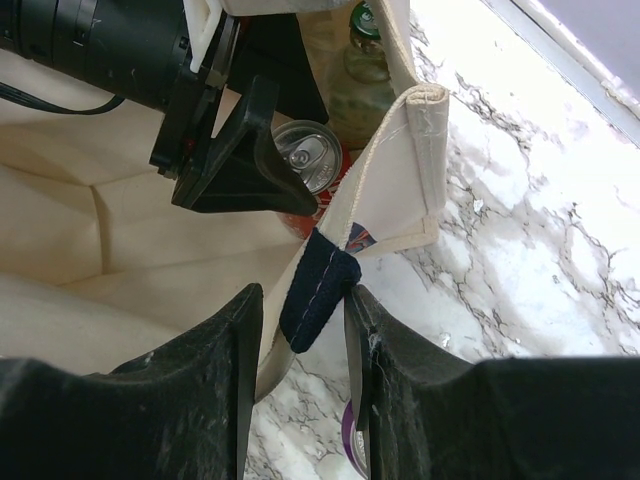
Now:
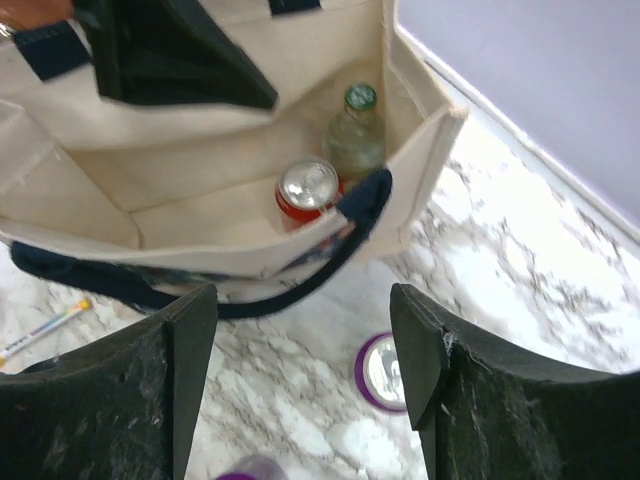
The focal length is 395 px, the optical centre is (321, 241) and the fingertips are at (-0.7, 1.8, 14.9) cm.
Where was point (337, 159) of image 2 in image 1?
[342, 119]
